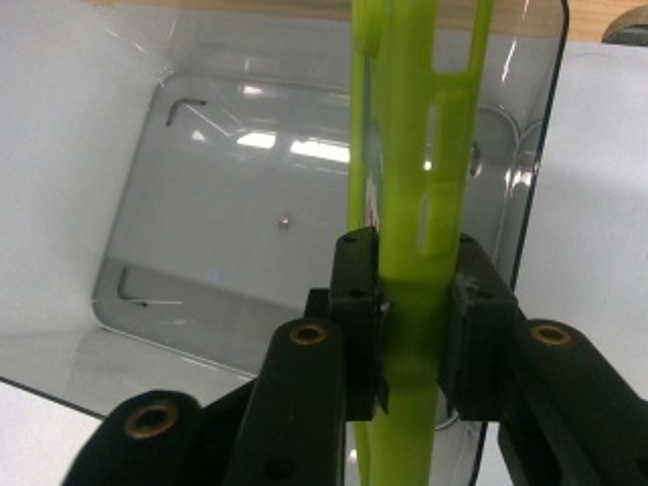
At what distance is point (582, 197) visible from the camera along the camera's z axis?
20.2 centimetres

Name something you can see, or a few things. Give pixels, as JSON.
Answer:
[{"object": "clear bin", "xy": [63, 203]}]

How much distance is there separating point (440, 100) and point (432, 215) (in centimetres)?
1.9

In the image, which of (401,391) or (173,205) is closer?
(401,391)

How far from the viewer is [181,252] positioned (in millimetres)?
264

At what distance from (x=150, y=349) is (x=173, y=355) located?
0.60 inches

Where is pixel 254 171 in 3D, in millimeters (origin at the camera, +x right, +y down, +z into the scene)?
(-40, -41, 257)

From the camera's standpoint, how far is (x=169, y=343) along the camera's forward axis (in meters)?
0.257

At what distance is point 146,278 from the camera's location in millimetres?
268

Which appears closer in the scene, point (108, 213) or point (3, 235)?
point (3, 235)

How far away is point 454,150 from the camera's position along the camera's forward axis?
71 millimetres

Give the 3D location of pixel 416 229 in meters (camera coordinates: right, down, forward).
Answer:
(0.016, -0.002, 0.077)

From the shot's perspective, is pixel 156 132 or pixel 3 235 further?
pixel 156 132

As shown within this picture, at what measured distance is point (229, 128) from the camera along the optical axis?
26.7cm

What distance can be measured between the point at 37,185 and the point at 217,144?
0.093 m

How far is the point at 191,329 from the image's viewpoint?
25.5 cm

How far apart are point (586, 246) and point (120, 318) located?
0.845 feet

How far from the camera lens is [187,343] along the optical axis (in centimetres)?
25.4
